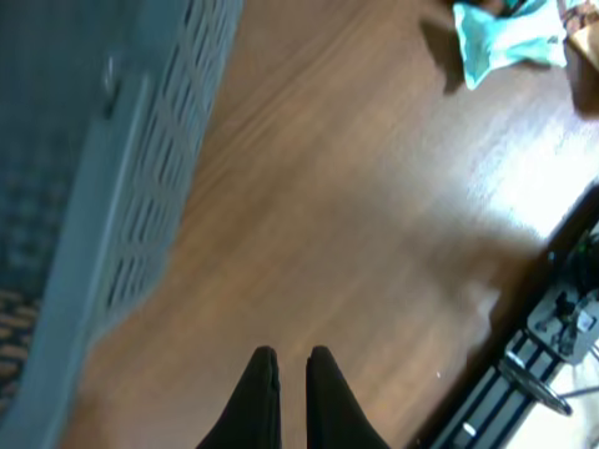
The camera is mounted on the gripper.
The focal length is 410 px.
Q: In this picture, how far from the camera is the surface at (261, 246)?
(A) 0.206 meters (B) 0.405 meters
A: B
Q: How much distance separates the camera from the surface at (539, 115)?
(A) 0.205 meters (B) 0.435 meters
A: B
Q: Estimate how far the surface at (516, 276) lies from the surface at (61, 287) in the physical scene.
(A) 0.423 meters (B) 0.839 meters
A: A
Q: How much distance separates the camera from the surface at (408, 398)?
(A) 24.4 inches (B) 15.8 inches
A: B
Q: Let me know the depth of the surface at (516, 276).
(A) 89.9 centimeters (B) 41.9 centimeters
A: B
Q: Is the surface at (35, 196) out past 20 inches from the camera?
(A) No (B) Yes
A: A
